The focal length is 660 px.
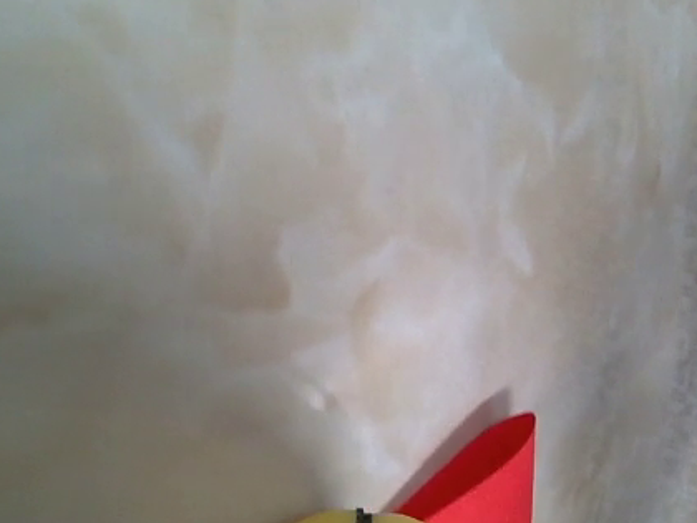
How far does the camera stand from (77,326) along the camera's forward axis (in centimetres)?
6.2

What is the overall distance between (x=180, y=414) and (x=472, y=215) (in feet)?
0.210

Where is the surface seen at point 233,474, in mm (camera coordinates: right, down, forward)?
(-14, 26, 79)

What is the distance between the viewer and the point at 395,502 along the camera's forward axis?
0.350 feet

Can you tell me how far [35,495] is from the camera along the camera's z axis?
0.198 ft

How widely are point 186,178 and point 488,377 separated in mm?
79

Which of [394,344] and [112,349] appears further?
[394,344]

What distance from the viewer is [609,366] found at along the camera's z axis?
0.597 ft

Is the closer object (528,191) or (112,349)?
(112,349)

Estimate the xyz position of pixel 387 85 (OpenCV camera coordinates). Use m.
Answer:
(0.006, -0.025, 0.093)

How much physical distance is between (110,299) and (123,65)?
0.022 metres

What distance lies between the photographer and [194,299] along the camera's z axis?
7.2 cm

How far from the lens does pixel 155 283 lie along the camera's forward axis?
0.068 meters

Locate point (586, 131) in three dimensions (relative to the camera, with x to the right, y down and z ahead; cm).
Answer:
(5.4, -2.9, 14.9)

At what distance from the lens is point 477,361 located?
123 mm

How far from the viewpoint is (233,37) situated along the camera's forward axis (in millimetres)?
73

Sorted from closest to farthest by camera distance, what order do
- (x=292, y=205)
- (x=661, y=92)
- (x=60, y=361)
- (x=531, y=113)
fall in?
(x=60, y=361)
(x=292, y=205)
(x=531, y=113)
(x=661, y=92)

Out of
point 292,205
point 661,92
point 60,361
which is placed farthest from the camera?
point 661,92

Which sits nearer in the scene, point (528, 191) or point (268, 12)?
point (268, 12)

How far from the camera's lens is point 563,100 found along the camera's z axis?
137mm

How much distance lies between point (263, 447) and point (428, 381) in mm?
38

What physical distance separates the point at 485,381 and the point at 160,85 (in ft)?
0.279

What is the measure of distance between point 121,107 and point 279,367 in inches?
1.44
